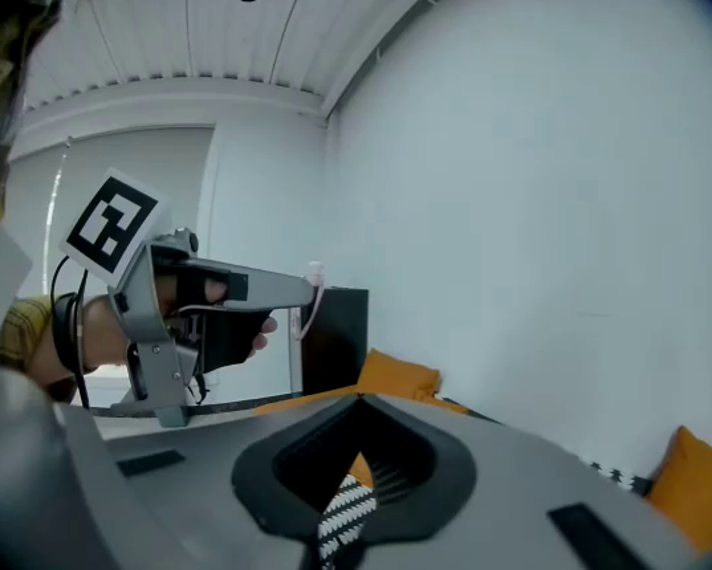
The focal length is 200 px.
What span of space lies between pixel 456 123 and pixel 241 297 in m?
0.92

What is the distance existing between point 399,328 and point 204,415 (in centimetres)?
167.5

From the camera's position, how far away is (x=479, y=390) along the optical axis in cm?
53.8

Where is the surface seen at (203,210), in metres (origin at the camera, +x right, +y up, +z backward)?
(-1.148, 0.570, -1.269)

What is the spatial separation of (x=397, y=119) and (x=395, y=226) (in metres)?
0.63

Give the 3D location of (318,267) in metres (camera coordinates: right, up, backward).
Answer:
(-0.203, 0.098, -1.084)

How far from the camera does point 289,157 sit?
154.8 cm

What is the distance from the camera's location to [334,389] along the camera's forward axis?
1049 mm

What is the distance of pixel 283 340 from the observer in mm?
1505

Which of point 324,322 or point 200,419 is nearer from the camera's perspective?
point 324,322

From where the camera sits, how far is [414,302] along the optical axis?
82.7 centimetres

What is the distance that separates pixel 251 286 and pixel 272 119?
2129mm

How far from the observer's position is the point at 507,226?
0.49m

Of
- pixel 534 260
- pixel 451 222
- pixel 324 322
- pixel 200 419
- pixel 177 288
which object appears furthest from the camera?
pixel 200 419

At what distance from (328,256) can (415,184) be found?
1.00 m

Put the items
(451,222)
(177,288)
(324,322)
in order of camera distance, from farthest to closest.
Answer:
(324,322), (451,222), (177,288)

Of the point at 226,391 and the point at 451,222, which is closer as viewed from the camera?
the point at 451,222

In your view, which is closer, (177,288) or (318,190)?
(177,288)

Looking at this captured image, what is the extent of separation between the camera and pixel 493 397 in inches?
19.34

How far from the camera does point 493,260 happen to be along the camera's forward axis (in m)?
0.53

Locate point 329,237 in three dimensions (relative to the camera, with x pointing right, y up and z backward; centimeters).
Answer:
(-22.2, 39.3, -164.8)

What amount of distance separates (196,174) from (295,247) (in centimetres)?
106.4

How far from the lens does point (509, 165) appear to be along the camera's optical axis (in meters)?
0.46
